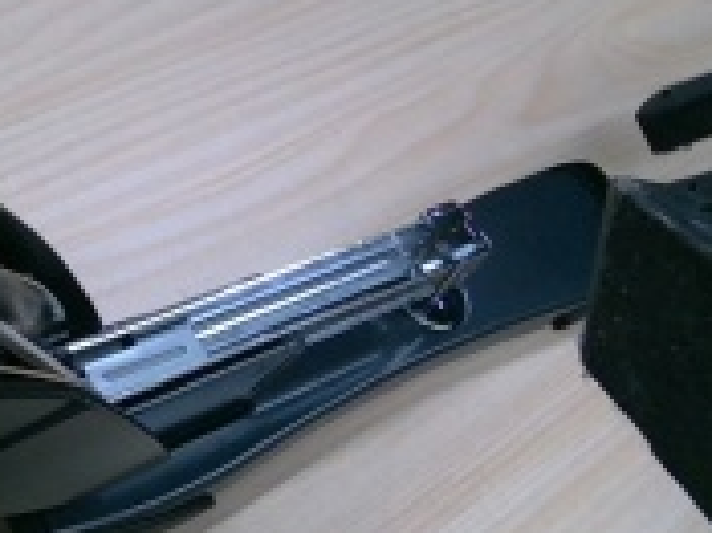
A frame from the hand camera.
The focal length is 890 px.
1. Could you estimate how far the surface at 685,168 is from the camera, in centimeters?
around 37 centimeters
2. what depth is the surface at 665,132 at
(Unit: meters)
around 0.32 meters
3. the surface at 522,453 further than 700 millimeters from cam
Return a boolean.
false
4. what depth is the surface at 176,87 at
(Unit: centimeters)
around 31 centimeters
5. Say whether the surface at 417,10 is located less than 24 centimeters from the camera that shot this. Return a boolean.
false
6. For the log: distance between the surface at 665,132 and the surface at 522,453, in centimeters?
around 13 centimeters
